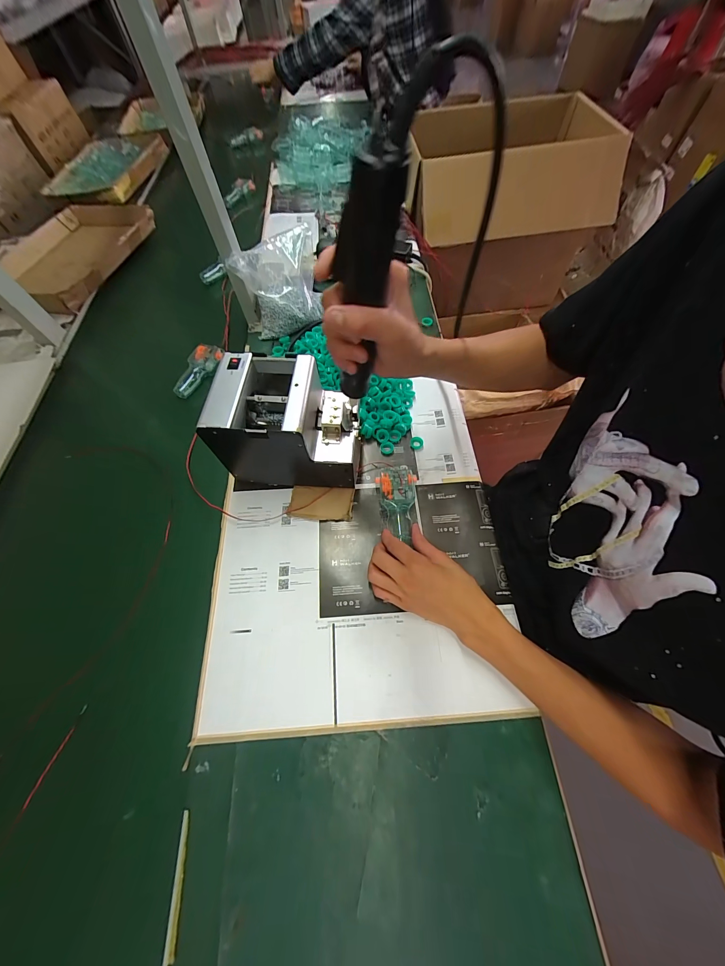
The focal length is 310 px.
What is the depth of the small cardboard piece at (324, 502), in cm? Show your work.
Edge pixels: (288, 505), (352, 507)
Real size: about 9.7 cm
Size in the image = sqrt((352 - 288)^2 + (507 - 505)^2) = 64 px
Distance = focal length * real size / size in the image = 310 * 9.7 / 64 = 47.0 cm
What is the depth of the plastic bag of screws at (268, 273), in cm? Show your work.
Edge pixels: (265, 240), (305, 328)
Real size: about 19.0 cm
Size in the image = sqrt((305 - 265)^2 + (328 - 240)^2) = 97 px
Distance = focal length * real size / size in the image = 310 * 19.0 / 97 = 60.7 cm
